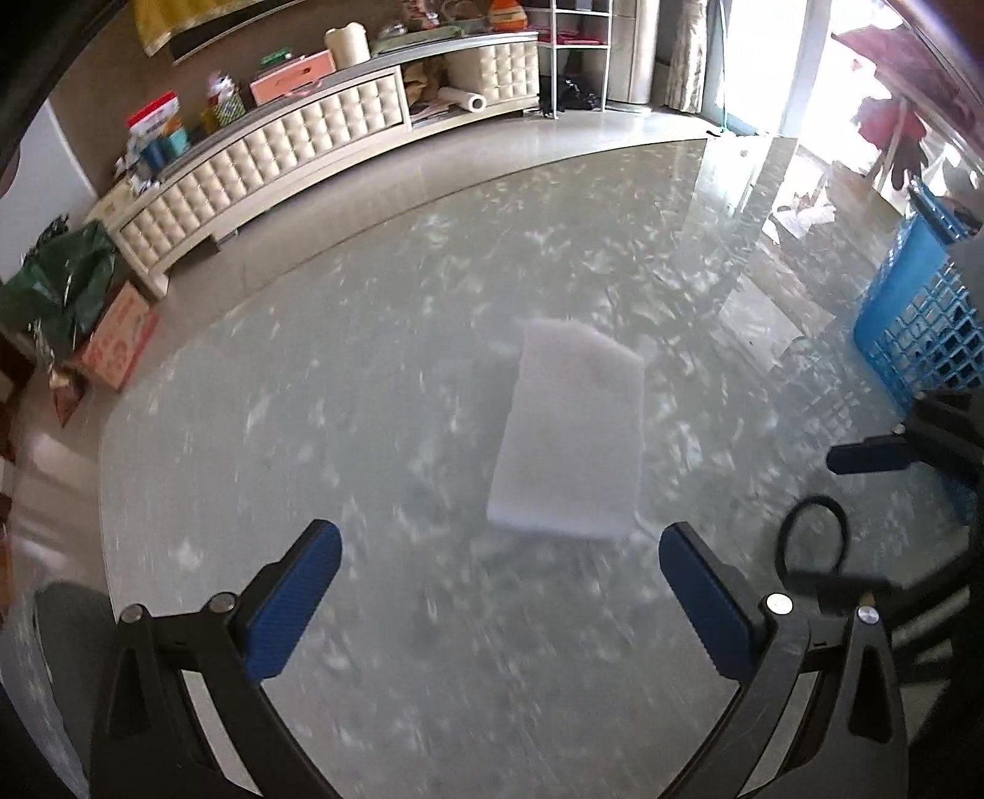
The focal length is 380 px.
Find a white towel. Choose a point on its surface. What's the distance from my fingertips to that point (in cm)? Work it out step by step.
Where the fingertips would meet: at (494, 510), depth ≈ 13.1 cm
White towel: at (569, 464), depth ≈ 18.4 cm
Ahead = object depth − fingertip depth = 18.4 − 13.1 = 5.3 cm
Right of the fingertips ≈ 3.7 cm
Down from the fingertips ≈ -0.8 cm
Total distance = √(ahead² + right² + down²) = √(5.3² + 3.7² + (-0.8)²) = 6.5 cm
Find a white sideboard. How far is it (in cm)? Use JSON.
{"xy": [350, 117], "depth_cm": 94.0}
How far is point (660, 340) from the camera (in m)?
0.214
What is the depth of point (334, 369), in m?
0.215
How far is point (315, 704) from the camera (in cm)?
13.2
